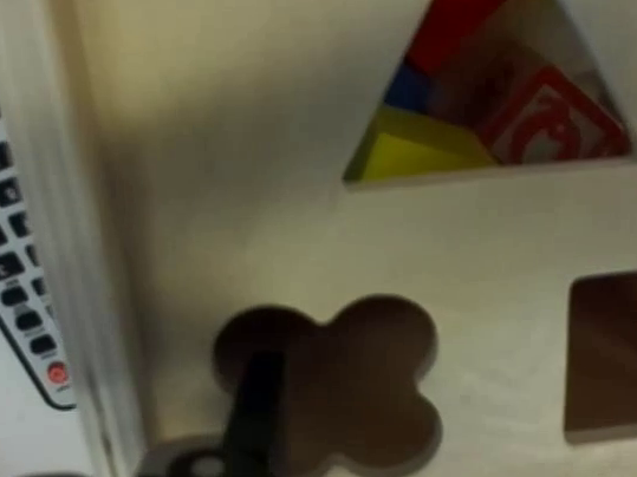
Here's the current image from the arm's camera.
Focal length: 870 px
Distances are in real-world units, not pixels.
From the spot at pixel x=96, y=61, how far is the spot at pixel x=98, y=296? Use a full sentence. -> Measured in 3D, the distance from the spot at pixel x=96, y=61 to the spot at pixel x=98, y=296 is 3.6 cm.
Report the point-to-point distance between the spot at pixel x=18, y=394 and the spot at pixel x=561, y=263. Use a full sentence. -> The spot at pixel x=18, y=394 and the spot at pixel x=561, y=263 are 21.2 cm apart.
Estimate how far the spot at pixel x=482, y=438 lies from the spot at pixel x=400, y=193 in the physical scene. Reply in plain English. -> Straight-line distance, the spot at pixel x=400, y=193 to the spot at pixel x=482, y=438: 4.9 cm.
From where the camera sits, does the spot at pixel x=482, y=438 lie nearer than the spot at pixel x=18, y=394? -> Yes
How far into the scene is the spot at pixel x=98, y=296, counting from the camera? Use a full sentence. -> Seen from the camera, the spot at pixel x=98, y=296 lies at a depth of 13.6 cm.
